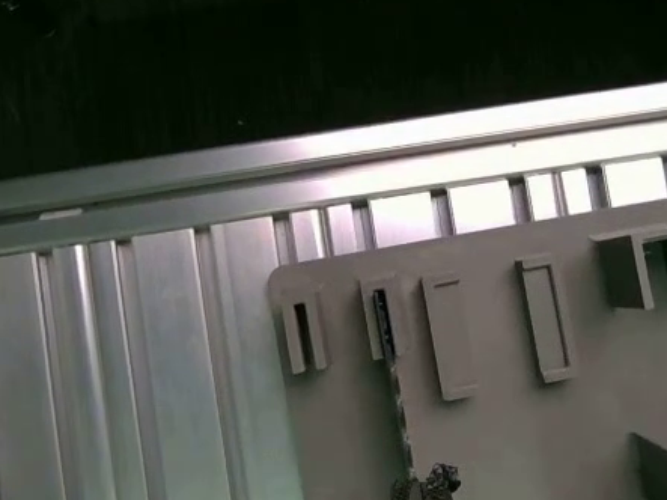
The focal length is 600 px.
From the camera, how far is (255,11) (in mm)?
1146

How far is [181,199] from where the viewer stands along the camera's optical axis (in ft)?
0.993

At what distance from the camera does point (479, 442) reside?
28.0 centimetres

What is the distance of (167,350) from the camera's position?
299 mm

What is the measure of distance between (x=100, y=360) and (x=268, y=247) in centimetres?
9.9

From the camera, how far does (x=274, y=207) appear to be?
30.0 centimetres

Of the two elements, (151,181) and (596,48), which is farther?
(596,48)

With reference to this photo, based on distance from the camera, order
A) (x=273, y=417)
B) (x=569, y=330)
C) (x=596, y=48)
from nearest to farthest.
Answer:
1. (x=569, y=330)
2. (x=273, y=417)
3. (x=596, y=48)

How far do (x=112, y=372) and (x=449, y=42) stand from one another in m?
0.991

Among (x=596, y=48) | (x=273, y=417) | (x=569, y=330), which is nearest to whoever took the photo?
(x=569, y=330)

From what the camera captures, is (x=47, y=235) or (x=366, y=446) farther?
(x=47, y=235)

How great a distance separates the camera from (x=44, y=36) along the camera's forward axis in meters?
1.168

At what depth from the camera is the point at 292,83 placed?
113.1 centimetres

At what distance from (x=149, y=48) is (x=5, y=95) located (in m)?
0.287

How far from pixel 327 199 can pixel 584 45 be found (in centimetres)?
100.7

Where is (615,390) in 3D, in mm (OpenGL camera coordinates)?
(136, -68, -277)

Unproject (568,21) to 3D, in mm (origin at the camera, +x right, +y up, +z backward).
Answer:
(450, 438, -1107)

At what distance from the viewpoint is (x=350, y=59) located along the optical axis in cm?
112.7

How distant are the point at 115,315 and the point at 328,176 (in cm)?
12.6

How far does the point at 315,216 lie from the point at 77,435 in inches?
6.22

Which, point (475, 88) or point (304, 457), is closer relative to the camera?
point (304, 457)

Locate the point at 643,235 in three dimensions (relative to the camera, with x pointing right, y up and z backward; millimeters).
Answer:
(132, 6, -243)

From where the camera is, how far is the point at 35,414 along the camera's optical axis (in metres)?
0.301
